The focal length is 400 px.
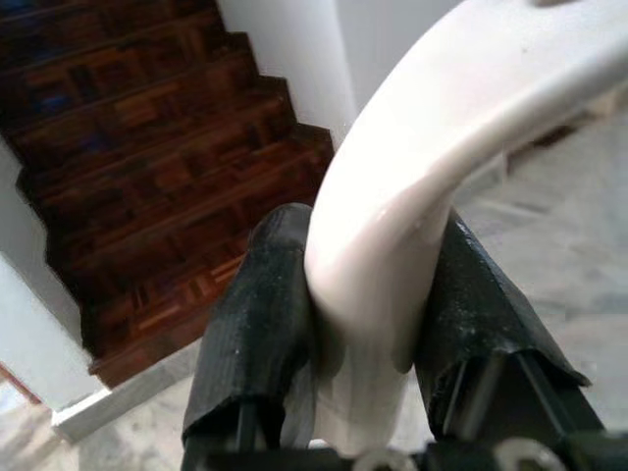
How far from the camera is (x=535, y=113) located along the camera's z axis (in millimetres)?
72

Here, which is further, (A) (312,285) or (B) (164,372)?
(B) (164,372)

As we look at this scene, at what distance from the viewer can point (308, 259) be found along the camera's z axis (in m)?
0.066

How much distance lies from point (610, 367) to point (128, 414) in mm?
1151

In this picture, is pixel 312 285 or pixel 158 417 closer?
pixel 312 285

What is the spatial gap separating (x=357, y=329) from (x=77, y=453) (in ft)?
4.018

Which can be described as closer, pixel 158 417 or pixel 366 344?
pixel 366 344

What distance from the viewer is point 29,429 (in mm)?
1104

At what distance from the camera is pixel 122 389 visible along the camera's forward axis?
3.269 ft

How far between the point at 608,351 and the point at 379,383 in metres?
1.024

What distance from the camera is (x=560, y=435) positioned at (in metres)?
0.080

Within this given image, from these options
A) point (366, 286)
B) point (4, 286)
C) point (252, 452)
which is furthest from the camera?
point (4, 286)

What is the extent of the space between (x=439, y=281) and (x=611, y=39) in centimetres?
5.0

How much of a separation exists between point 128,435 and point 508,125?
3.862 ft

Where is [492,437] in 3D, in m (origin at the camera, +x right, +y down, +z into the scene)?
(0.040, 0.047, 0.089)

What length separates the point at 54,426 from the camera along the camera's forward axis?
95.9 cm

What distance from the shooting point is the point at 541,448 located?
7.7 cm

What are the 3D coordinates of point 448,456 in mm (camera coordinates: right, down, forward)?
(27, 45, 80)

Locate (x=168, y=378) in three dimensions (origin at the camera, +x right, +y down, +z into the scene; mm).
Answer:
(-388, 389, 1045)

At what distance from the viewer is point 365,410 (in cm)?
8.2

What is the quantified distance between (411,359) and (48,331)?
1.027 m

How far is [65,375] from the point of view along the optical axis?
3.036 ft

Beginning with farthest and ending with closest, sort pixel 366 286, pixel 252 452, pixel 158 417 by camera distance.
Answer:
pixel 158 417, pixel 252 452, pixel 366 286
